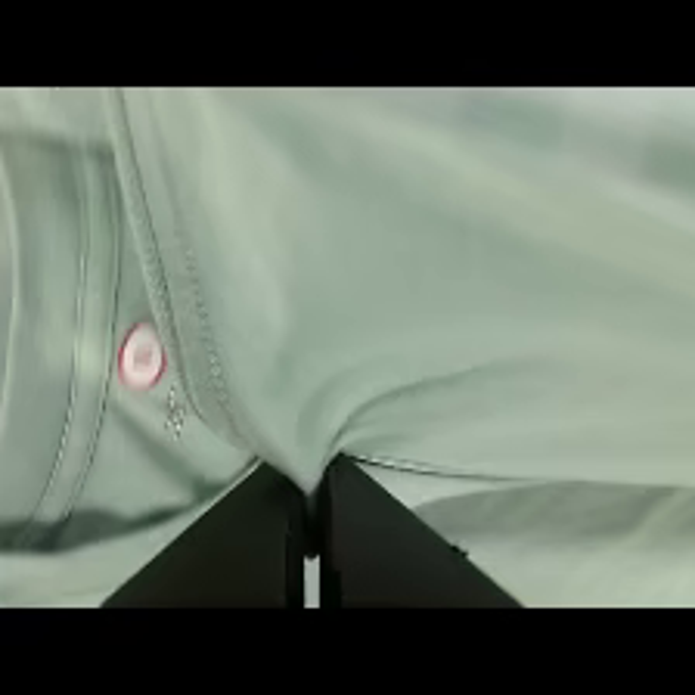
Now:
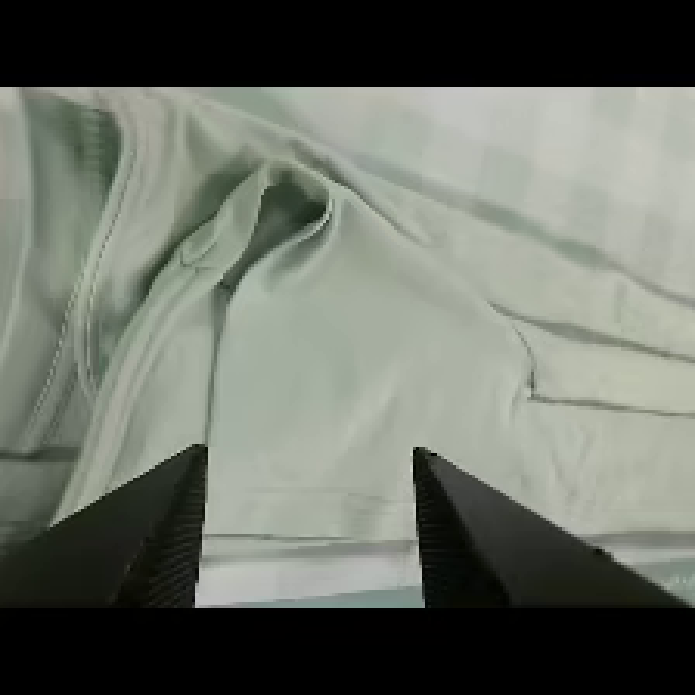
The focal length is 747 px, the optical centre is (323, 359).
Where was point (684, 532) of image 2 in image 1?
out of view
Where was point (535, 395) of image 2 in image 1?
out of view
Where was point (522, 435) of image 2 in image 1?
out of view
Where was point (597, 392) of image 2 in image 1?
out of view
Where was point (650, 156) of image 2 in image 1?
out of view
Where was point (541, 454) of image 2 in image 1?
out of view
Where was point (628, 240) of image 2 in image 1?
out of view
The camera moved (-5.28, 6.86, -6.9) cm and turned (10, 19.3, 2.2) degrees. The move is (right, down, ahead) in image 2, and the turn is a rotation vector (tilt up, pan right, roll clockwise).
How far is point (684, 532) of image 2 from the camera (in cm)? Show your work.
Match in image 1: out of view, so can't triangulate
Depth by eye ≈ 55.4 cm
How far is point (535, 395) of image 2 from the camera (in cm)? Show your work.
Match in image 1: out of view, so can't triangulate
Depth by eye ≈ 43.3 cm
